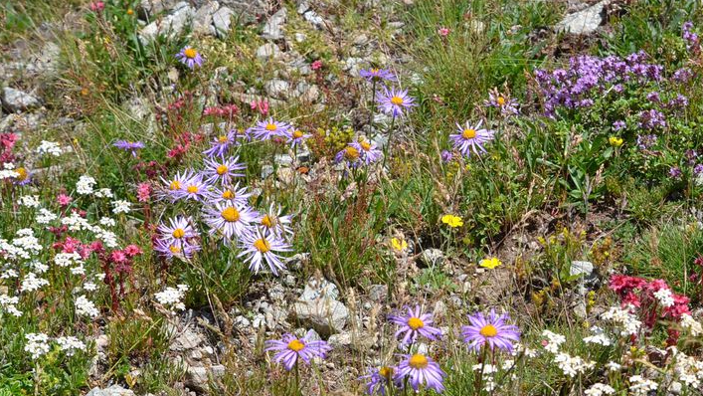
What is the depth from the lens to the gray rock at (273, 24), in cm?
633.2
